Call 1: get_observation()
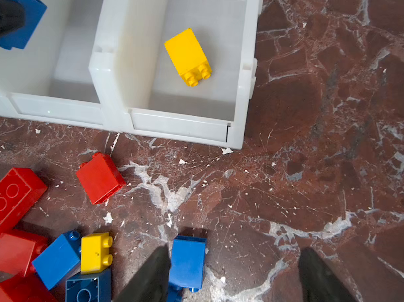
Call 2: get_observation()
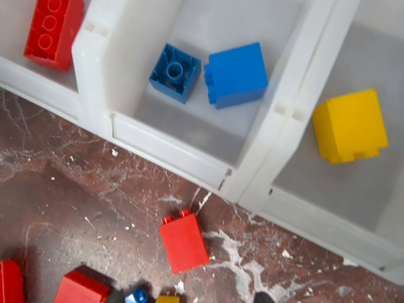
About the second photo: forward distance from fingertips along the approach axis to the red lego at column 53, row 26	18.5 centimetres
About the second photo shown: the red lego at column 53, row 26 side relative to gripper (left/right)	Left
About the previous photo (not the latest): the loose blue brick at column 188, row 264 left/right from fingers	3.9 centimetres to the left
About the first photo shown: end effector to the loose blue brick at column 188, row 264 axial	7.4 centimetres
